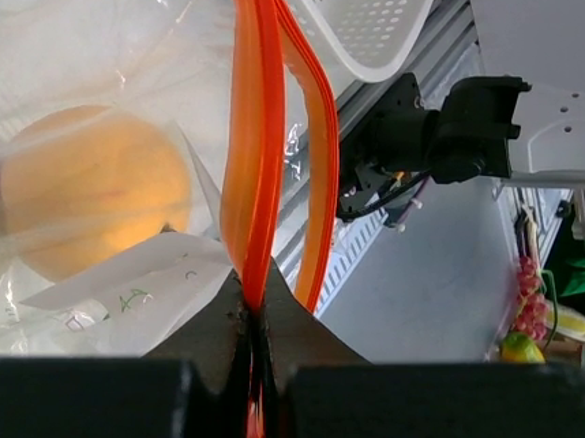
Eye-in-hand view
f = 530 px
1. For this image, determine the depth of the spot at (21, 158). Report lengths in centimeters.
28.6 cm
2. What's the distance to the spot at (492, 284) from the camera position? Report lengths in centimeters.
87.4 cm
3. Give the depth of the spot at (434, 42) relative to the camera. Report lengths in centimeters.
67.7 cm
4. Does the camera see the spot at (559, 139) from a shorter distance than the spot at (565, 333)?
yep
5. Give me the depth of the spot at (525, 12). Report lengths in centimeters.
71.0 cm
